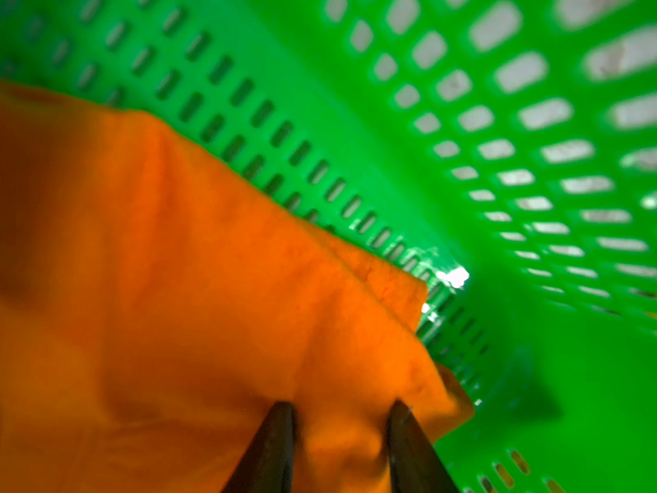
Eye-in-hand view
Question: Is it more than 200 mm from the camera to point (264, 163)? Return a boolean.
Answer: False

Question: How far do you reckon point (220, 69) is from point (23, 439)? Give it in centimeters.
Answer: 11.5

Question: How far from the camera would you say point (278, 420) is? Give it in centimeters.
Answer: 8.1

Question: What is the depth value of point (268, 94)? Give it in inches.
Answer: 3.3

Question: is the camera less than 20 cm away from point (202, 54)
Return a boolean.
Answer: True

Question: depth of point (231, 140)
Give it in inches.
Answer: 3.4

